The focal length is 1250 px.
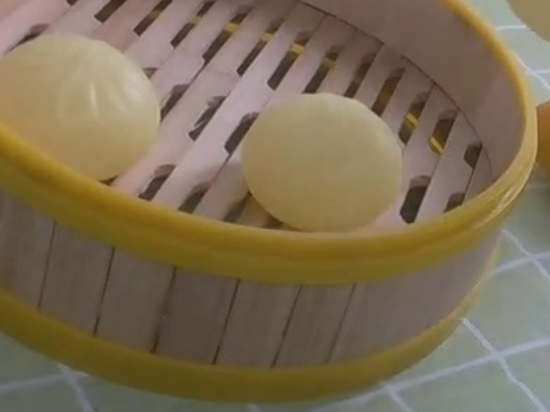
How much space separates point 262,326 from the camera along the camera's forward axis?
1.268ft

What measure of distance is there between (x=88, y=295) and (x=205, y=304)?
1.37 inches

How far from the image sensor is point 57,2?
1.670 feet

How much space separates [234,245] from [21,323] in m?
0.076

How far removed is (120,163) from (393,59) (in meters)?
0.164

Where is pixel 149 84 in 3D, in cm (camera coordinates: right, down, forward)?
(-4.2, -4.2, 43.9)

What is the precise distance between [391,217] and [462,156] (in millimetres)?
58

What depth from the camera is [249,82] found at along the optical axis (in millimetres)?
503

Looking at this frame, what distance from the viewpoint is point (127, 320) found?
38.6cm

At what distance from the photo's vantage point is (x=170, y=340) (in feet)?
1.276

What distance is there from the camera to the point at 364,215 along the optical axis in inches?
16.76

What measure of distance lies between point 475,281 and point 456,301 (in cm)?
1.4

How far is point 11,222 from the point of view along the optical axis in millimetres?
381

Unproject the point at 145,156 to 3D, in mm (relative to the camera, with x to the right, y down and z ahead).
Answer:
(-44, -17, 447)

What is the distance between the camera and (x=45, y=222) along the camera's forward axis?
375mm

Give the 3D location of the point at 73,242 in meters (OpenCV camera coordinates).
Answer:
(-0.057, 0.011, 0.374)

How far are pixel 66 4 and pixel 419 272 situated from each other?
0.197 m

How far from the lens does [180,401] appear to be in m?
0.400
